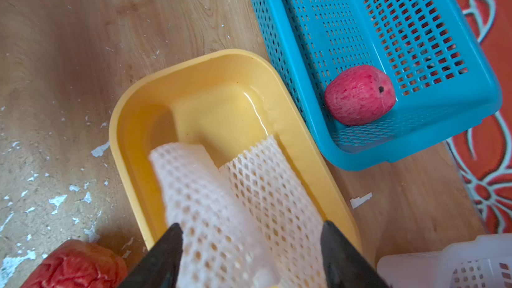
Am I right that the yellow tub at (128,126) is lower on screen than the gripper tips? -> No.
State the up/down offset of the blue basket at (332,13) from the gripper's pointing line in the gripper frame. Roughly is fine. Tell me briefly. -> Offset is 7cm up.
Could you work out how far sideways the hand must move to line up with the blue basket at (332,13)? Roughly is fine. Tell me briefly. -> My estimate is 13cm right.
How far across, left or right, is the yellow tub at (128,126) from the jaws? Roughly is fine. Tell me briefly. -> For the yellow tub at (128,126): 11cm left.
